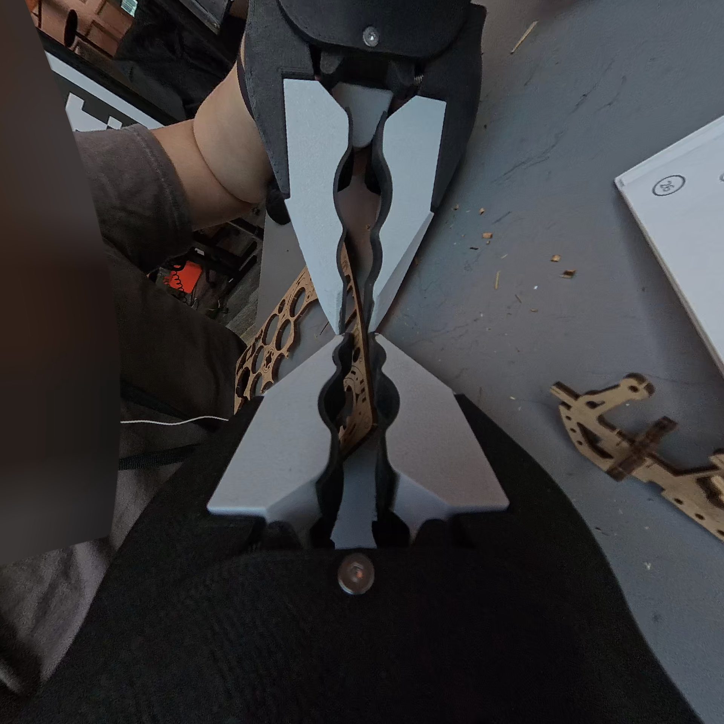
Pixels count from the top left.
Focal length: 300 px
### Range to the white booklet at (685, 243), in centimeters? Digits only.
7.9

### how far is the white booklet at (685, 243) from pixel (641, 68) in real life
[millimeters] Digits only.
72

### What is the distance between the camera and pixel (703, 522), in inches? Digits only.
2.7

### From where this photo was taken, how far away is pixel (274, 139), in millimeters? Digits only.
120

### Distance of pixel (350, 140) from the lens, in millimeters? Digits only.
123

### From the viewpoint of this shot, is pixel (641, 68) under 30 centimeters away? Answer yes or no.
Yes

